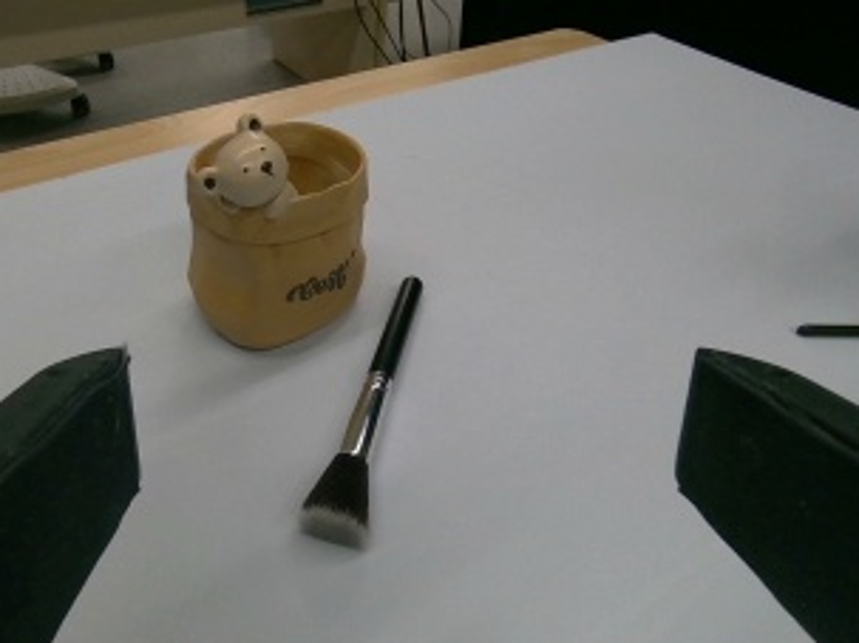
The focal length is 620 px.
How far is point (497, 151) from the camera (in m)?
0.44
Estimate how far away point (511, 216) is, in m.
0.38
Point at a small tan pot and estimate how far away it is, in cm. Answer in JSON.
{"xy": [273, 267], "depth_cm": 25.6}
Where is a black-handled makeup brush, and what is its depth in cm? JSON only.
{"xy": [333, 508], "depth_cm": 21.4}
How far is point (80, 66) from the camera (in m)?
2.01
